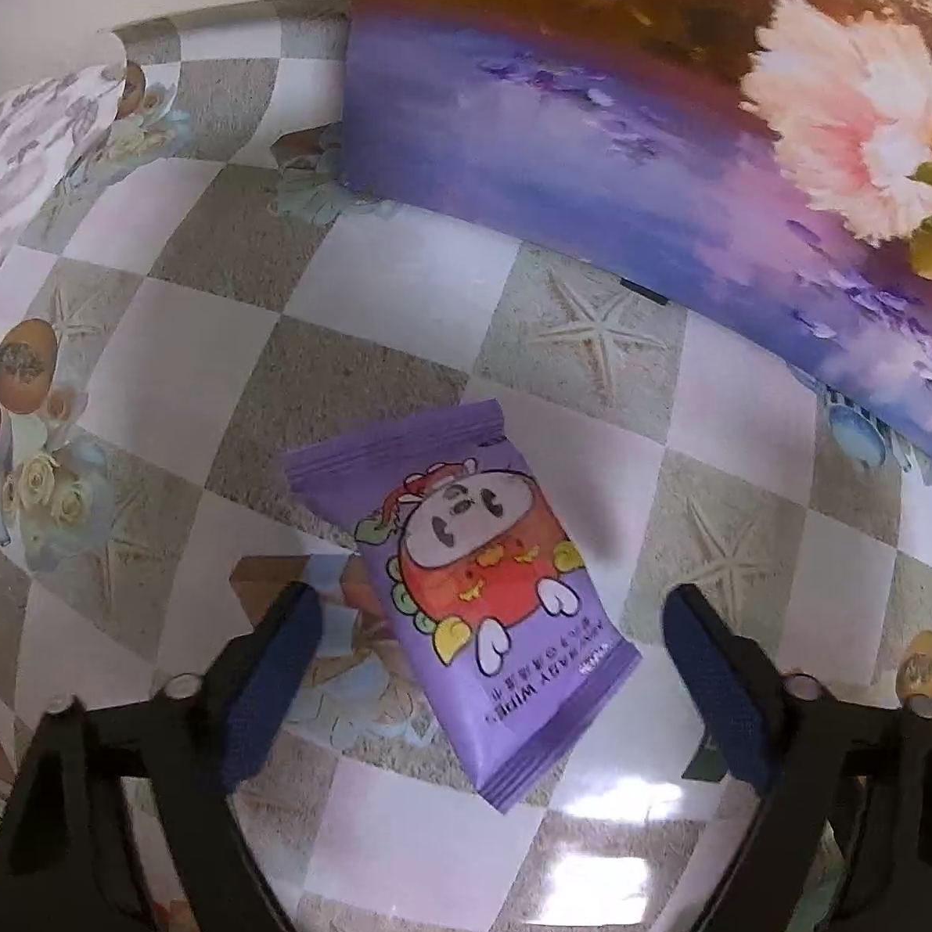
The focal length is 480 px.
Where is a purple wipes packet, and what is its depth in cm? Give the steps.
Pixel: (483, 595)
Edge pixels: (391, 635), (568, 535)
Size in pixels = sqrt((568 - 391)^2 + (635 - 535)^2) = 203 px
Real size: about 4.7 cm
Distance = focal length * real size / size in pixels = 480 * 4.7 / 203 = 11.1 cm
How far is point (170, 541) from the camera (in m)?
0.124
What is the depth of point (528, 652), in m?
0.104
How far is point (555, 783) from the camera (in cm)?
12.3
